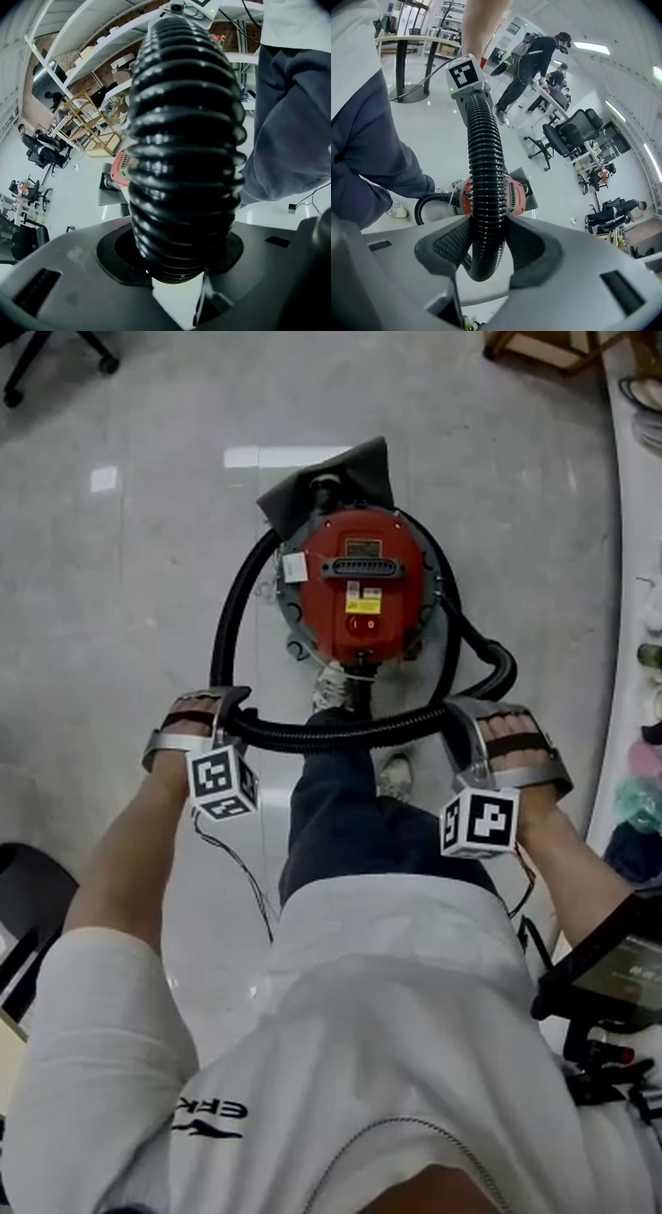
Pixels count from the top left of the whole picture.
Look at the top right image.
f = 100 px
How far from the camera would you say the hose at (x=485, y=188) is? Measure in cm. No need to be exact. 9 centimeters.
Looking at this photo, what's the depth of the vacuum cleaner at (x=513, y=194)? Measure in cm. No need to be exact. 39 centimeters.
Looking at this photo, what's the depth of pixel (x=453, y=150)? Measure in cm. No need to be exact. 86 centimeters.
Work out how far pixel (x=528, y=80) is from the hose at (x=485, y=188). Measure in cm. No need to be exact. 153 centimeters.
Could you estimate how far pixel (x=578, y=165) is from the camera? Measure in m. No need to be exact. 2.62 meters.
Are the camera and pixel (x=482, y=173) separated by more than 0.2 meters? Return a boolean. False
